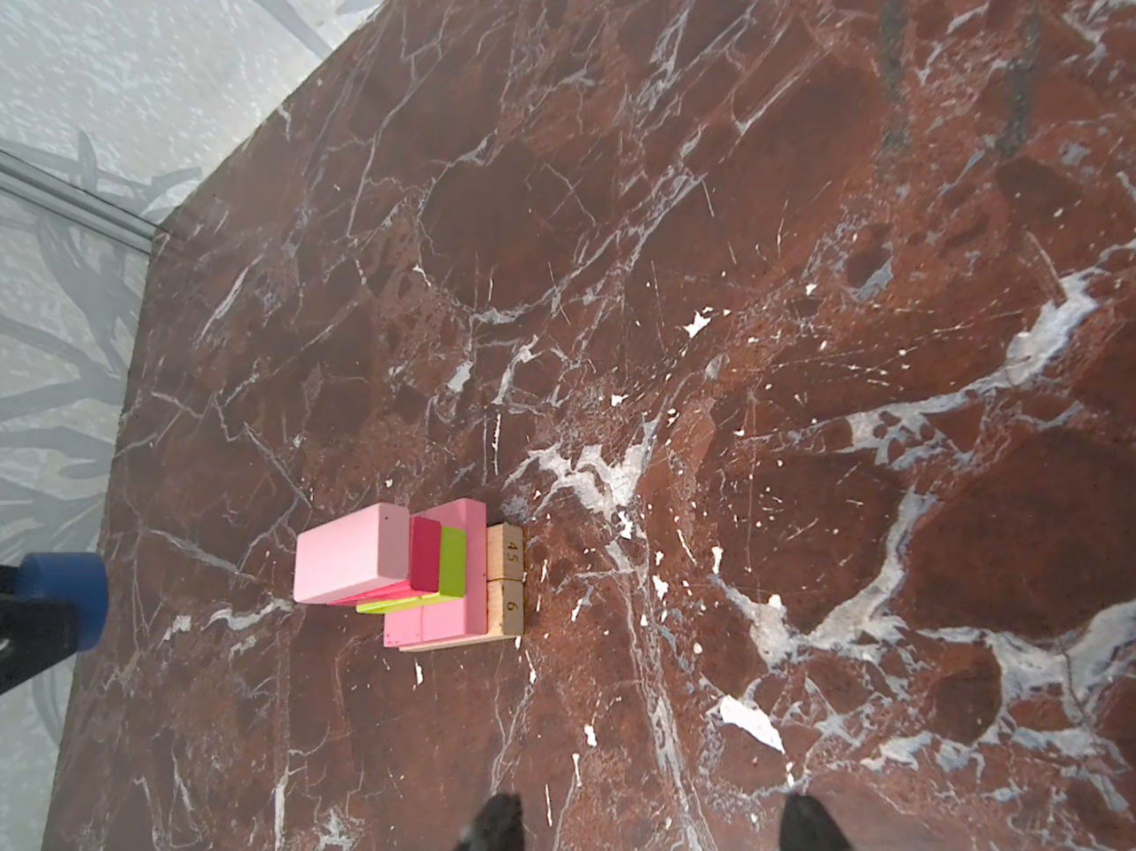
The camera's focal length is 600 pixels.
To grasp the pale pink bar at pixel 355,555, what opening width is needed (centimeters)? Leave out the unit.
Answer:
3.4
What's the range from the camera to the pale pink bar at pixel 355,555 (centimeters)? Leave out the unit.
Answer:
24.8
